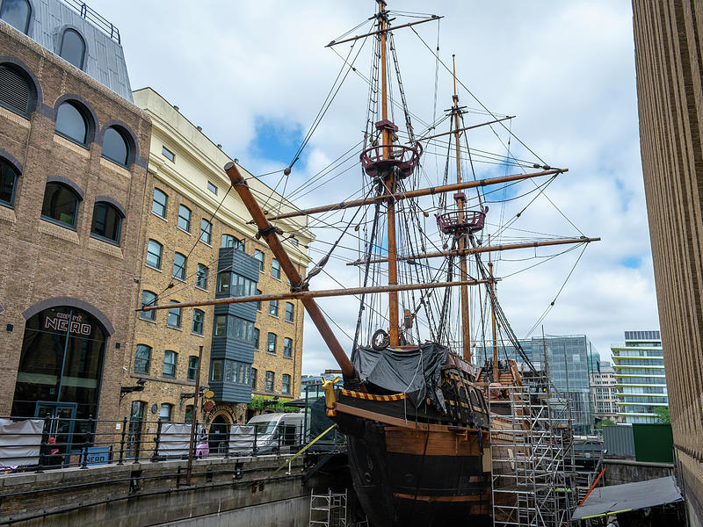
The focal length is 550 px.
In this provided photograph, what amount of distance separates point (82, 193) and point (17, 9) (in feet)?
22.1

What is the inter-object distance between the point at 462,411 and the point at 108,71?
63.6 ft

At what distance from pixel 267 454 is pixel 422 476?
20.6ft

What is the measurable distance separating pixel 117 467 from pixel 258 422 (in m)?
13.2

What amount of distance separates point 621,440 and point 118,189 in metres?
41.2

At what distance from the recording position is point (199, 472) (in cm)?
1514

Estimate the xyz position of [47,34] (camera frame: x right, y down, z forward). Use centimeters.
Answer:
(-1114, -840, 2029)

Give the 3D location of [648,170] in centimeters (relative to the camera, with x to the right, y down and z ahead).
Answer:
(1239, -387, 2273)

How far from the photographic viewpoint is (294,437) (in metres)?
26.0

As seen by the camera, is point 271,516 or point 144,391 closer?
point 271,516

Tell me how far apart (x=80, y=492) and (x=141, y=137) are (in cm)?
1529

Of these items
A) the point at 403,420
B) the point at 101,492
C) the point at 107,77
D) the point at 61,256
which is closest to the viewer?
the point at 101,492

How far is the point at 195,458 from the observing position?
16.1m

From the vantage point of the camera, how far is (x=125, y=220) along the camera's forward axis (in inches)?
851

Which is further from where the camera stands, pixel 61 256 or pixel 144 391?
pixel 144 391

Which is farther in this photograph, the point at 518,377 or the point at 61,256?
the point at 518,377

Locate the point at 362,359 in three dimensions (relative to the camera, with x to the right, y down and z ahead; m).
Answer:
(0.34, 2.93, 16.67)

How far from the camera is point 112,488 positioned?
491 inches

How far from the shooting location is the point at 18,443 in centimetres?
1190

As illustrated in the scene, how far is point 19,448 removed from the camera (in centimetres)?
1171

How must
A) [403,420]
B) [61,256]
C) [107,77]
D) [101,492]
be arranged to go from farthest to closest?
1. [107,77]
2. [61,256]
3. [403,420]
4. [101,492]

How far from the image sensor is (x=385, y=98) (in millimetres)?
24512

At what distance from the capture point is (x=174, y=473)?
47.0 feet
